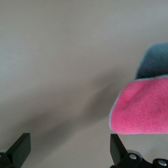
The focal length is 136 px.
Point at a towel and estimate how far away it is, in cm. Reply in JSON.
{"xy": [155, 105], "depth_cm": 21.5}
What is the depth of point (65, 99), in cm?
36.7
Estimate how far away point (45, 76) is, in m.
0.341
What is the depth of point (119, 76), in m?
0.452
